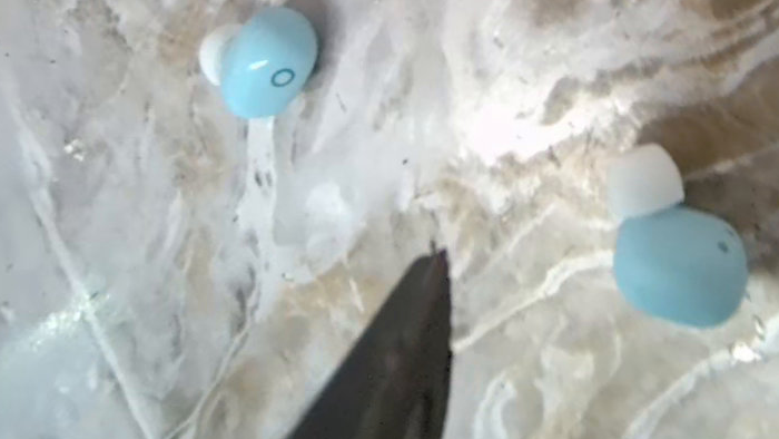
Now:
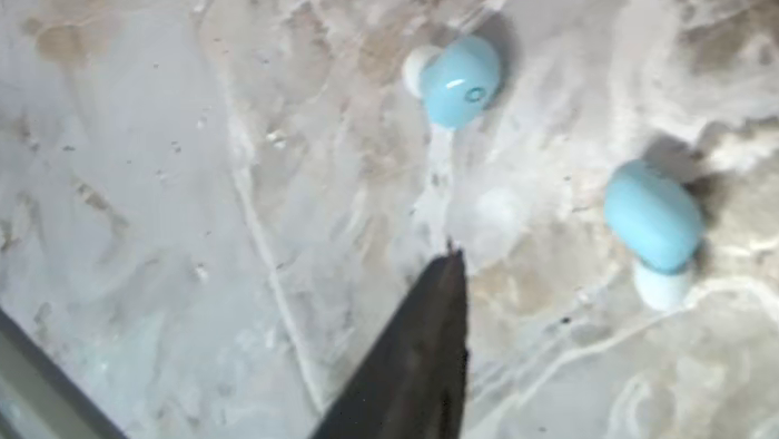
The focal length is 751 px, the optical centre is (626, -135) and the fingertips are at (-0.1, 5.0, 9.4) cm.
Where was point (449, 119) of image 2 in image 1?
[257, 108]
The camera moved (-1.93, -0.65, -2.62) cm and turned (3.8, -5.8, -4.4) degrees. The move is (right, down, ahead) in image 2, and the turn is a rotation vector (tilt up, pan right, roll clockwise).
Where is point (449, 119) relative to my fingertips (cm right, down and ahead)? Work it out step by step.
Match in image 1: (257, 108)
Lens distortion: small
Corrected for the turn = (257, 108) rotated by (-3.8, 5.8, 4.4) degrees = (322, 126)
Parallax in x = 322 - 449 = -127 px
Pixels from centre = 322 - 626 = -304 px
Depth = (focal length · move right - pixels from centre · move ahead) / parallax = (751 · (-1.93) - (-304) · (-2.62)) / (-127) = (-1449.43 - 796.48) / (-127) = -2245.91 / (-127) = 17.7 cm
Right of the camera ≈ -4.2 cm
Down from the camera ≈ 5.6 cm
From the fingertips = (right, down, depth) - fingertips = (-4.2, 5.6, 17.7) - (-0.1, 5.0, 9.4) = (-4.1, 0.6, 8.3) cm
Between the fingers? no
